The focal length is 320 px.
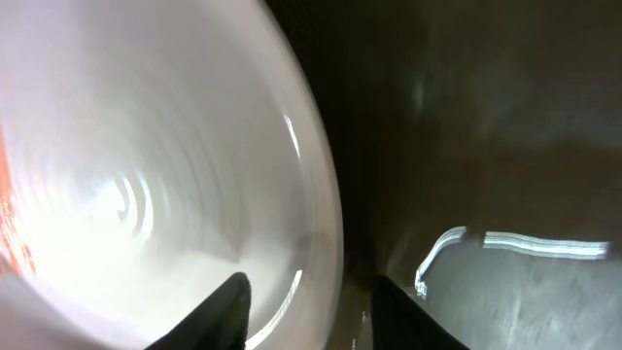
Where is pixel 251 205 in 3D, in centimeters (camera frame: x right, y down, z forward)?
(-1.9, 1.0, 10.4)

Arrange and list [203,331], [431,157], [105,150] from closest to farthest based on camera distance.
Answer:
[203,331], [431,157], [105,150]

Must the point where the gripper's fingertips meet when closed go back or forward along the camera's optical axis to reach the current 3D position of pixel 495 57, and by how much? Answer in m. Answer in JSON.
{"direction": "back", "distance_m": 0.017}

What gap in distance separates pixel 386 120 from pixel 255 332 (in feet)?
0.29

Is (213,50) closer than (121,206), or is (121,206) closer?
(213,50)

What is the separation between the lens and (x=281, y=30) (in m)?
0.09

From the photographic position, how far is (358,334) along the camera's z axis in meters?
0.11

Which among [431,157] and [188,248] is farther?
[188,248]

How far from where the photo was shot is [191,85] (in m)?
0.10

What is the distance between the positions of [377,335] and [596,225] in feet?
0.21

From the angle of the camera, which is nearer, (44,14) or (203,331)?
(203,331)

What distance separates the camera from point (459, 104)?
83 mm

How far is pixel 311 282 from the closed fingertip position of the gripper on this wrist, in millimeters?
13

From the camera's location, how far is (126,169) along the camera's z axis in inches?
4.40

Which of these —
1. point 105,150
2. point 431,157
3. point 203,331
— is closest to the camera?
point 203,331

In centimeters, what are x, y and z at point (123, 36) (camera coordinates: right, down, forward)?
(-5.7, -4.3, 9.7)

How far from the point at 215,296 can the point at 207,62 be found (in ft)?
0.21

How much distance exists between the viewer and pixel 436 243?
0.10 metres

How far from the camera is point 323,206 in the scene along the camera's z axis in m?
0.10

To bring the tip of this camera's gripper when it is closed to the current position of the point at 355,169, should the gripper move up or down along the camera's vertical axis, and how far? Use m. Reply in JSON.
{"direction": "up", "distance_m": 0.036}

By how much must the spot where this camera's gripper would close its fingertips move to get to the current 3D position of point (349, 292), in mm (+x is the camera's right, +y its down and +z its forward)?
(14, 6, 13)

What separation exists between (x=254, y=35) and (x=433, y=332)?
85 millimetres

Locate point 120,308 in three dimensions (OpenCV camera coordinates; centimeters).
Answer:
(-7.8, 5.6, 13.1)

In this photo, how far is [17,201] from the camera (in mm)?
129

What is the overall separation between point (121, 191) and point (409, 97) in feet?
0.34

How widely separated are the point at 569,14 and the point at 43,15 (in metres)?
0.15

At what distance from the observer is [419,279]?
0.10 m
